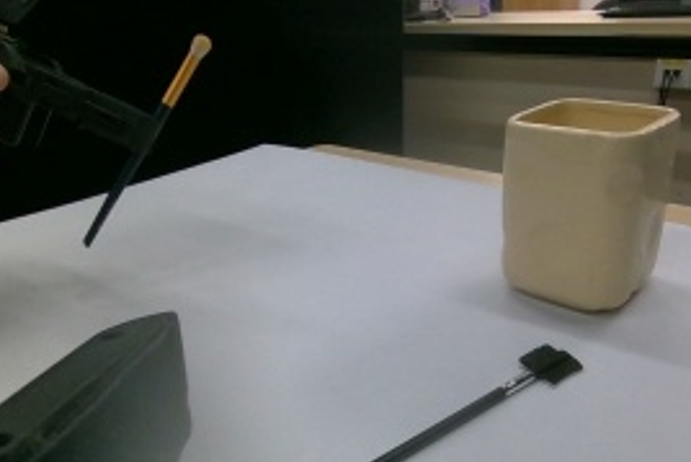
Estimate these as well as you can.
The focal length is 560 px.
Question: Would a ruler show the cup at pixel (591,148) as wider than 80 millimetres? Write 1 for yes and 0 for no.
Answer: 1

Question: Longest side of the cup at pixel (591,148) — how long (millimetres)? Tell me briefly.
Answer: Around 134 millimetres, longest side.

